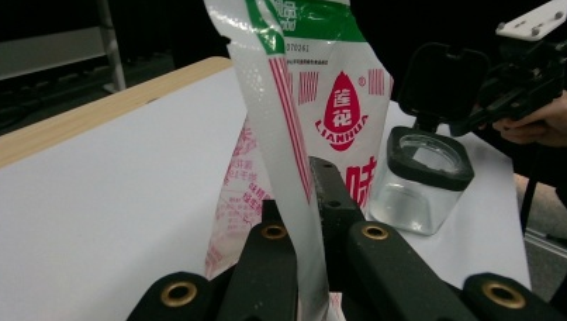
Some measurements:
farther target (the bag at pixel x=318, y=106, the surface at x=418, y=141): The surface at x=418, y=141
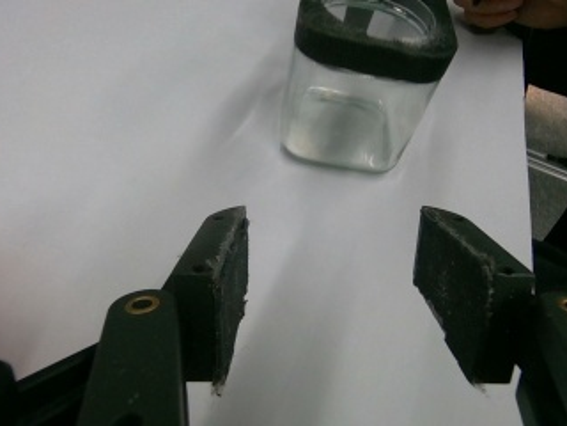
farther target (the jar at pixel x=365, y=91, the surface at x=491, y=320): The jar at pixel x=365, y=91
